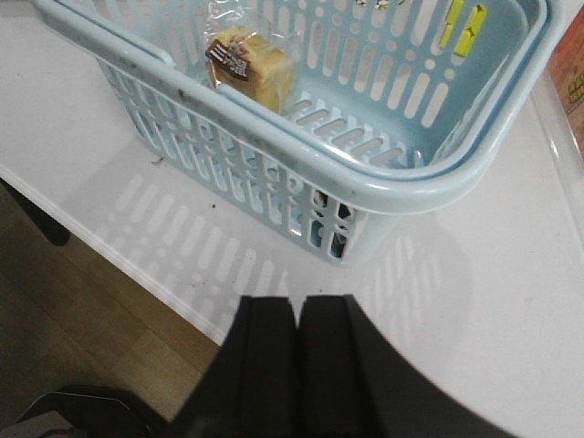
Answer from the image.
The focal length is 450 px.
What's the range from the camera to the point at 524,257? Roughly 408 millimetres from the viewpoint.
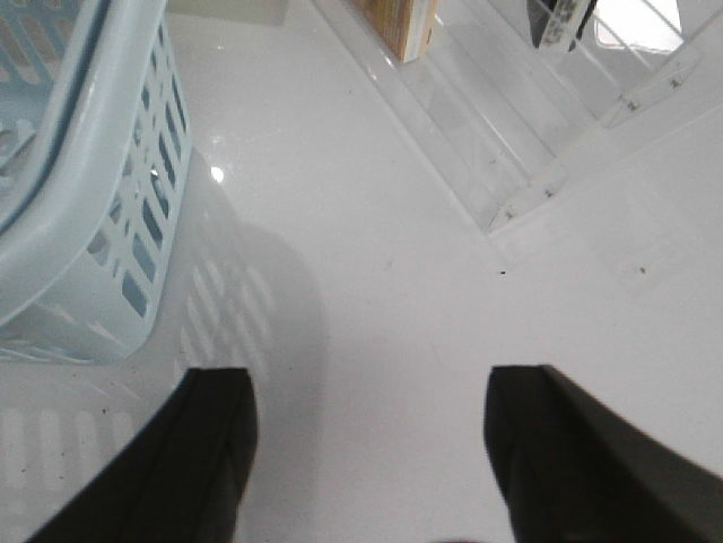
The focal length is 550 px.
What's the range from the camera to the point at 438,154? Roughly 380 millimetres from the viewpoint.
